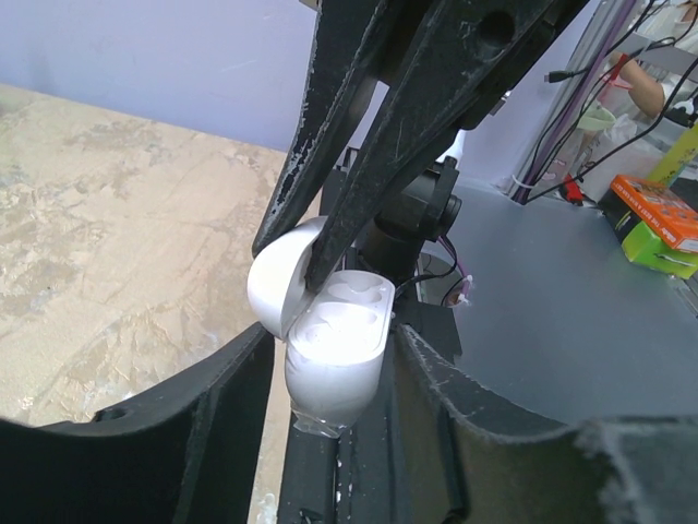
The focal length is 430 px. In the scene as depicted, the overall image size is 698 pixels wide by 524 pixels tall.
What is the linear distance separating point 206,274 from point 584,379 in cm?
41.1

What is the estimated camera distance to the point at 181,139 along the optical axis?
61.6 cm

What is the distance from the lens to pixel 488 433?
60 mm

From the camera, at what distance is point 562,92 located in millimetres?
635

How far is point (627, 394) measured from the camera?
449 millimetres

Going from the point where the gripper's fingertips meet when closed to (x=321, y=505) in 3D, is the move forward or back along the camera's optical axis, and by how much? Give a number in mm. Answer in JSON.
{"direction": "forward", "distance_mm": 149}

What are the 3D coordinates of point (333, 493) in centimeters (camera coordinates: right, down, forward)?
(-1.6, 16.4, 30.4)

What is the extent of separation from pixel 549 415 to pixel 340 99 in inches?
15.65

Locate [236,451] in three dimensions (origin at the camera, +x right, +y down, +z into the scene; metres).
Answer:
(-0.029, 0.044, 0.101)

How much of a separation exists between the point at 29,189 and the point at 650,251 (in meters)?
0.837

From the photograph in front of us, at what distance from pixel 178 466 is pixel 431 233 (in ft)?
1.186

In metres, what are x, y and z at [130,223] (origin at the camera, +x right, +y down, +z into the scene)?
(-0.245, -0.046, 0.459)

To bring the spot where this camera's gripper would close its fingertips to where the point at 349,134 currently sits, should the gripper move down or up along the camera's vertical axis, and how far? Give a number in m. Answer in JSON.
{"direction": "up", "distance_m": 0.062}

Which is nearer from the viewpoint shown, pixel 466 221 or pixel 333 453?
pixel 333 453

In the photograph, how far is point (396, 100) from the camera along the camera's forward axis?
97mm

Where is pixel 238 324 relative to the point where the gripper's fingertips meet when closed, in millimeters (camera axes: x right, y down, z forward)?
(-101, 31, 247)

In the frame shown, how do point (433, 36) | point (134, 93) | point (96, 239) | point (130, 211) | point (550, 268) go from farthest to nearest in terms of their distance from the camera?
point (134, 93) > point (550, 268) > point (130, 211) > point (96, 239) > point (433, 36)

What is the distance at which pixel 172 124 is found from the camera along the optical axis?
0.682 m

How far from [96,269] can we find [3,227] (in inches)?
4.05

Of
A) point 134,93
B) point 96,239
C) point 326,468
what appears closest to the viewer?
point 326,468

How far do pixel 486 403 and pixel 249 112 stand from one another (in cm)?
67.3

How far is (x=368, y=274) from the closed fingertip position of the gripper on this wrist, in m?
0.025

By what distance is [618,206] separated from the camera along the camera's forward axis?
2.431 feet

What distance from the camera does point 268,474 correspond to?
0.304 meters

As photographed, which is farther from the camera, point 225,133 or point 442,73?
point 225,133

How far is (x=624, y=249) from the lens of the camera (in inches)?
27.38

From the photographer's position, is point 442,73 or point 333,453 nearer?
point 442,73
